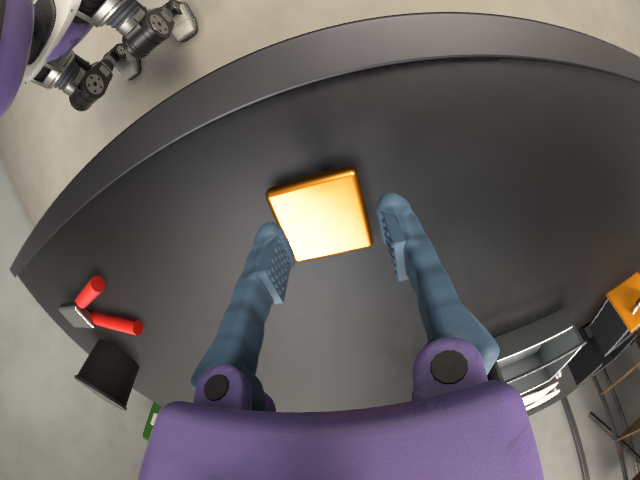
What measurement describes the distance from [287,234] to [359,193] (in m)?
0.064

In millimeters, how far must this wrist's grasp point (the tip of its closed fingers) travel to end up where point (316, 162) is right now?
64

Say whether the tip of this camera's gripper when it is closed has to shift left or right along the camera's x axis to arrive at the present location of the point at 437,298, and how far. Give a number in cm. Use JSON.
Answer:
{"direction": "right", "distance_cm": 2.9}

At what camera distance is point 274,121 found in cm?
15.6

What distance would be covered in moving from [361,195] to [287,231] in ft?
0.207

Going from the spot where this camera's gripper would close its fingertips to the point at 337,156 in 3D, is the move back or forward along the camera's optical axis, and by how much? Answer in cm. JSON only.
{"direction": "forward", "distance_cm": 3.4}

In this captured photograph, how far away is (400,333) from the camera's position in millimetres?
292

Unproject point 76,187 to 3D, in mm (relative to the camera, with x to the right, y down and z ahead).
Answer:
(-265, -57, 172)

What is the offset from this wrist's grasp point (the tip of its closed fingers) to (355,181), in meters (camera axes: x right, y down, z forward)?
(0.017, -0.036, 0.031)

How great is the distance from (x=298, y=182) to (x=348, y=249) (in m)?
0.068

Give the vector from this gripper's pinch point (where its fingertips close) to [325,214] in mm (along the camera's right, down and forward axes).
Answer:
(-3, -14, 46)

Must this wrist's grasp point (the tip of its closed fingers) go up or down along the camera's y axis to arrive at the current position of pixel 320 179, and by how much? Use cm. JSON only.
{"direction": "up", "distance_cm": 3.7}

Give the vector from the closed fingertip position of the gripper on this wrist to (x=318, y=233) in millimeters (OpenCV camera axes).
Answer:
(-8, -1, 56)

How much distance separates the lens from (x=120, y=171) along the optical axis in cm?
16.5

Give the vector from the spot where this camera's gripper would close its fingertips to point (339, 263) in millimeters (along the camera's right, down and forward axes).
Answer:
(11, 26, 91)

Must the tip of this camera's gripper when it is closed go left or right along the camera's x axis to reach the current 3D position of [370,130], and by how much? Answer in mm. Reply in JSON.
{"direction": "right", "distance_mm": 28}

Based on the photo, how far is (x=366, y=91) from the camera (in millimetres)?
142

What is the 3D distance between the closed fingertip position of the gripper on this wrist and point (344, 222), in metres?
0.051

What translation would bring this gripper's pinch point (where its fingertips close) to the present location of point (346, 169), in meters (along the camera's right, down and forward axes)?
(0.011, -0.044, 0.029)

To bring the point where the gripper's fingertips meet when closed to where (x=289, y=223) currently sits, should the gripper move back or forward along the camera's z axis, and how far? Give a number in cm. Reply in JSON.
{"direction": "forward", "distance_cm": 5.2}
